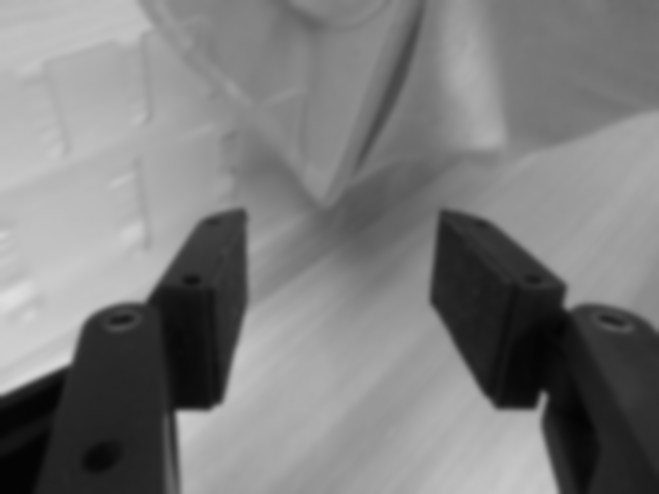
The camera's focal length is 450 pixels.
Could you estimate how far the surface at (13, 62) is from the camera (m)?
0.264m.

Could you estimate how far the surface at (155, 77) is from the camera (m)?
0.193m.

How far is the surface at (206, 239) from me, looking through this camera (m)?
0.094m.

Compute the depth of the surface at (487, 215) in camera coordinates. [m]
0.236m.

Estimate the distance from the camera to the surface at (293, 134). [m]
0.178m.

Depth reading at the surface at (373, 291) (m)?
0.198m.

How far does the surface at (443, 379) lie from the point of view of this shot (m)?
0.176m.

